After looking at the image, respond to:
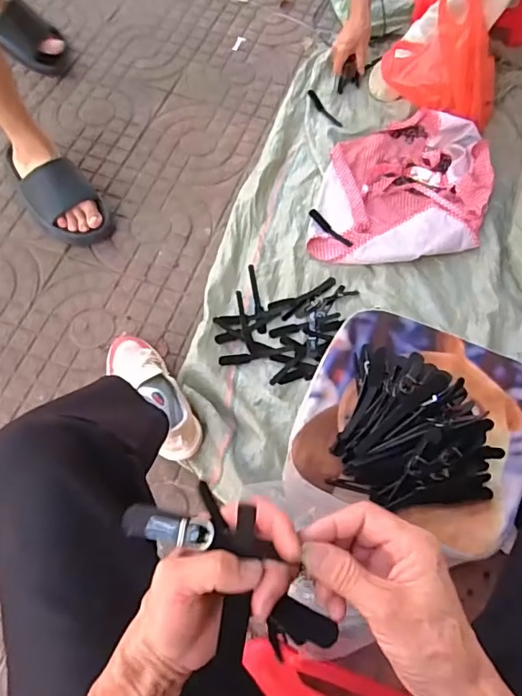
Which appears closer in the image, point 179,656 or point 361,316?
point 179,656

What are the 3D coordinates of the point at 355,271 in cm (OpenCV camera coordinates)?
(18.9, -15.3, 102.2)

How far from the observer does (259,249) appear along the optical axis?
103.7cm

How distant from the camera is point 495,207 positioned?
3.604 feet

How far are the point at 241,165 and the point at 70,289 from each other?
18.33 inches

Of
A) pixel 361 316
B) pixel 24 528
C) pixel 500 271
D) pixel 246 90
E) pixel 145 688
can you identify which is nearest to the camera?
pixel 145 688

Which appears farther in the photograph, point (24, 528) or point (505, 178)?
point (505, 178)

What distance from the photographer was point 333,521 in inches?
12.33

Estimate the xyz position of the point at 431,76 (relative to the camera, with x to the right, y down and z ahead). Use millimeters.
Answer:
(387, -615, 1147)

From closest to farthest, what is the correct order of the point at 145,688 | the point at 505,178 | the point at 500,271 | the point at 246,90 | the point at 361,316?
1. the point at 145,688
2. the point at 361,316
3. the point at 500,271
4. the point at 505,178
5. the point at 246,90

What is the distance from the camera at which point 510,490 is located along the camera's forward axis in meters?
0.573

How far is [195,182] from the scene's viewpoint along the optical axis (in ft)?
3.721

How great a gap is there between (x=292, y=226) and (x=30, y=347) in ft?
1.828

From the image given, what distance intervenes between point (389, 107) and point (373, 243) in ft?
1.454

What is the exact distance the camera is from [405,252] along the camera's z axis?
1023 mm

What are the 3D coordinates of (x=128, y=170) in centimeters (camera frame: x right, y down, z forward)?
(-29.1, -39.3, 114.4)

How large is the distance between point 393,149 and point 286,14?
0.586m

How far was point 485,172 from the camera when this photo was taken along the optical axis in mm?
1074

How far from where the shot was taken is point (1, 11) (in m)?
1.155

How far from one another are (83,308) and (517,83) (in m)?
1.176

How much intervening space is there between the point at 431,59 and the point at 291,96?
329 millimetres

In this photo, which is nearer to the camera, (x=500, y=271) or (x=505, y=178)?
(x=500, y=271)

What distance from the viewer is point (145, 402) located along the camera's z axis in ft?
2.287
